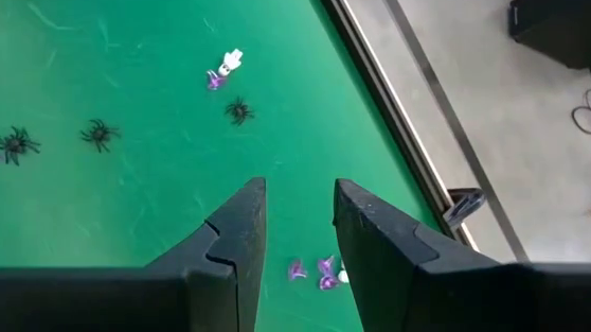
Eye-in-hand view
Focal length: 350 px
When listing objects in order starting from the image's right edge, does the black spider seen at 17,142 come before or after the gripper? -> after
Starting from the middle of the photo, should the arm slide right or left to touch the black spider seen at 17,142? -> left
